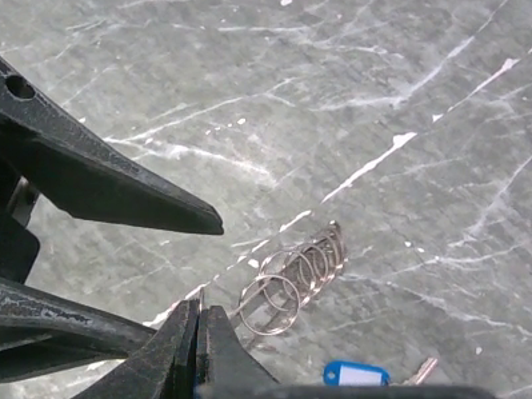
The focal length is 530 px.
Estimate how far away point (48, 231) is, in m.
0.443
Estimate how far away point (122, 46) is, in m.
0.495
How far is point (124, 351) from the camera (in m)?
0.171
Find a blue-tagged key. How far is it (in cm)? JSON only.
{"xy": [340, 372], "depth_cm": 38.4}
